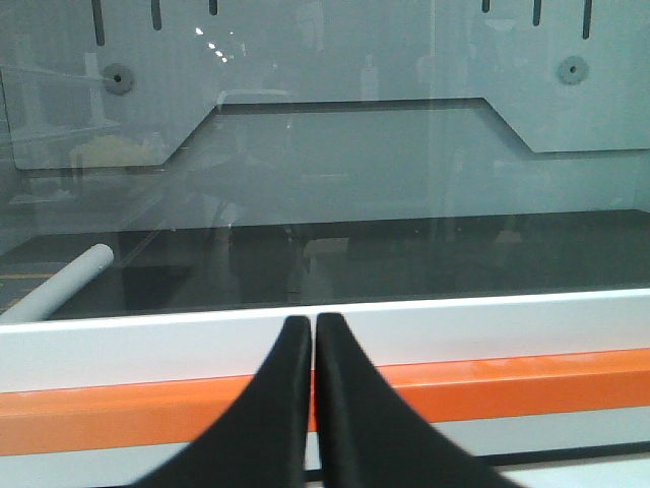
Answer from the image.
the back panel at <335, 133> depth (mm) = 955
deeper of the point at <633, 191> and the point at <80, 440> = point at <633, 191>
spatial distance the point at <414, 437> to the back panel at <335, 133> (mm) = 910
which farther the point at <526, 190> vs the point at <51, 430> = point at <526, 190>
